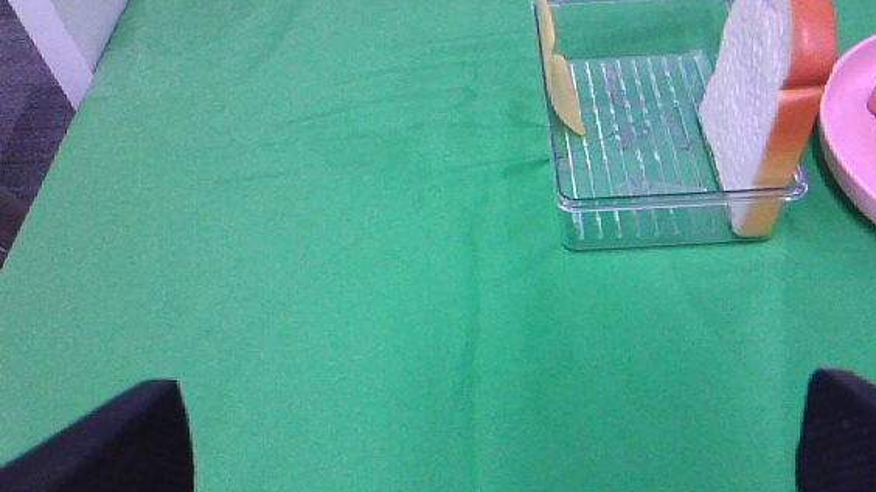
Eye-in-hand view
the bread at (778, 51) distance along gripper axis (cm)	26.9
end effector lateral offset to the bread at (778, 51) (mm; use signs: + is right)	+139
